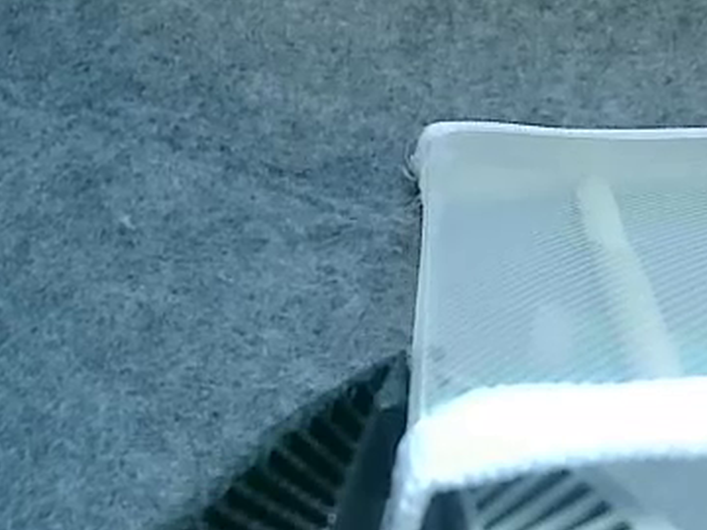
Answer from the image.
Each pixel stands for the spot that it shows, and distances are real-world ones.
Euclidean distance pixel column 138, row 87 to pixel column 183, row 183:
0.04 m
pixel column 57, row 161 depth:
0.31 m
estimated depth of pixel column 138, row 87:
0.31 m
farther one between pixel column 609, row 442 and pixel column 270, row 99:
pixel column 270, row 99
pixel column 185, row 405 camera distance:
0.28 m
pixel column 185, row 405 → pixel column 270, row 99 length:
0.11 m
